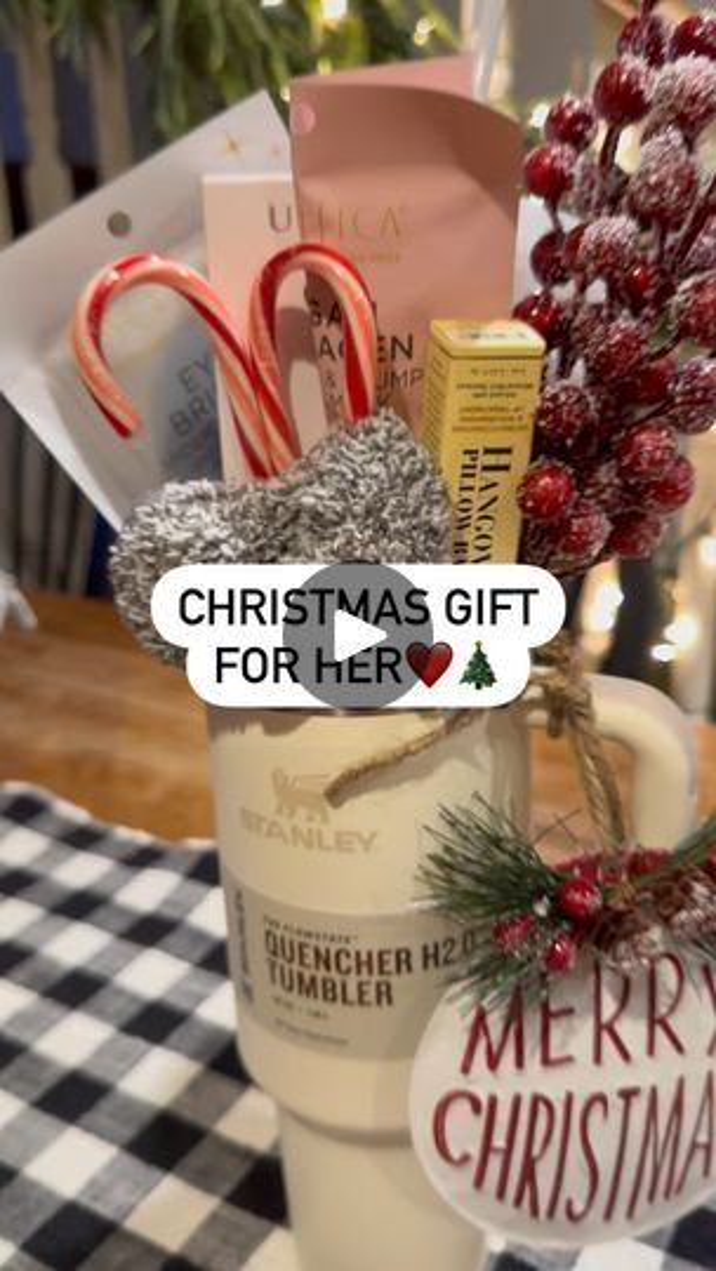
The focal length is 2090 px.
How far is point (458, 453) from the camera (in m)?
0.623
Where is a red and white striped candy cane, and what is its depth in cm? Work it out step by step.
Position in the image: (352, 340)
Endpoints: (286, 467), (321, 243)
Size in pixels = sqrt((321 - 286)^2 + (467 - 243)^2) = 227 px
Physical size: about 6.9 cm
Depth = focal length * physical size / size in pixels = 2090 * 6.9 / 227 = 63.5 cm
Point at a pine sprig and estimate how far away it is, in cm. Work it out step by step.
Position in the image: (484, 867)
Endpoints: (432, 834), (540, 900)
Size in pixels = sqrt((540 - 432)^2 + (900 - 834)^2) = 127 px
Physical size: about 3.9 cm
Depth = focal length * physical size / size in pixels = 2090 * 3.9 / 127 = 64.2 cm
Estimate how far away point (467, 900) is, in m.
0.638
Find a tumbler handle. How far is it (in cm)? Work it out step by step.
Position in the image: (651, 756)
Endpoints: (620, 679), (679, 839)
Size in pixels = sqrt((679 - 620)^2 + (839 - 679)^2) = 171 px
Physical size: about 5.4 cm
Depth = focal length * physical size / size in pixels = 2090 * 5.4 / 171 = 66.0 cm
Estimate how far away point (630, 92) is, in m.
0.611
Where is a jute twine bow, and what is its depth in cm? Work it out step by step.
Position in the image: (561, 721)
Endpoints: (328, 782), (599, 735)
Size in pixels = sqrt((599 - 328)^2 + (782 - 735)^2) = 275 px
Physical size: about 8.5 cm
Depth = focal length * physical size / size in pixels = 2090 * 8.5 / 275 = 64.6 cm
